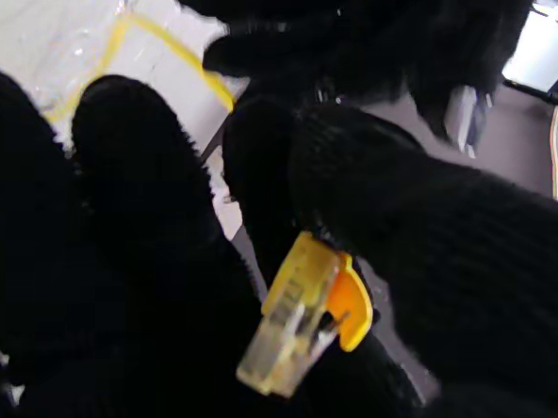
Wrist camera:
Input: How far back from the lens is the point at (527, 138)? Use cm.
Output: 99.3cm
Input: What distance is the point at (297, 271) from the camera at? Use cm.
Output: 9.6cm
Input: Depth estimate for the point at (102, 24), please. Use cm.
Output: 31.2cm
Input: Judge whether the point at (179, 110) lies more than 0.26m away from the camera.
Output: yep
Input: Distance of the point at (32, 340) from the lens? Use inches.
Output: 3.1in
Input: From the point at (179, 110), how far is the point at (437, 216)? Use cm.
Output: 51.4cm
